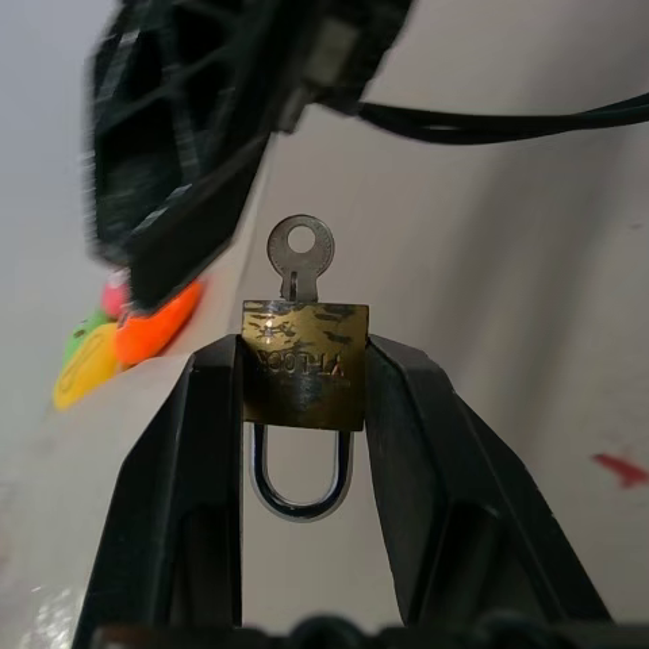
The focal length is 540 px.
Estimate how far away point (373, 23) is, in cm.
10.0
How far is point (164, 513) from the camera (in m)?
0.061
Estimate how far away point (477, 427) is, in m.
0.070
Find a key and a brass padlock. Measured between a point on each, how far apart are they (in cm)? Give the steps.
Key: pixel (300, 258), depth: about 9.9 cm
Brass padlock: pixel (304, 369), depth: about 9.4 cm
Difference in the image plane: about 2.0 cm
Depth difference = 9.9 - 9.4 = 0.5 cm
Total distance = sqrt(difference in the image plane^2 + depth difference^2) = sqrt(2.0^2 + 0.5^2) = 2.1 cm
